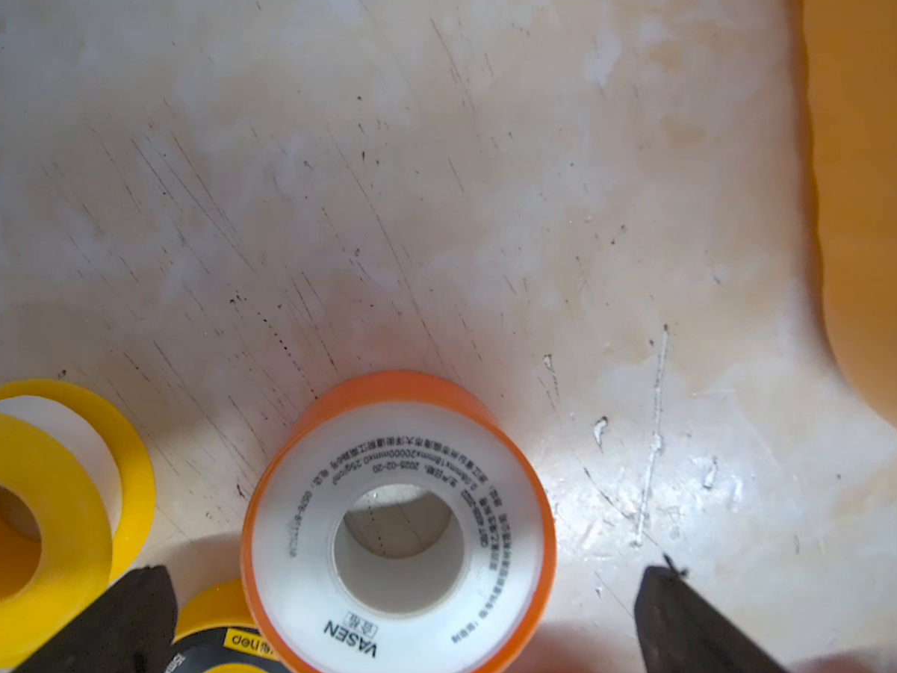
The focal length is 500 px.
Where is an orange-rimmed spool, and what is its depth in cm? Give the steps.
Pixel: (394, 634)
Opposite edges: (271, 463), (533, 630)
Apparent size = √((533 − 271)² + (630 − 463)²) = 311 px
Actual size ≈ 7.0 cm
Depth = focal length × actual size ÷ apparent size = 500 × 7.0 ÷ 311 = 11.3 cm
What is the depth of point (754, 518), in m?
0.139
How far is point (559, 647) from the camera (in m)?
0.143
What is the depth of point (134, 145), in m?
0.122
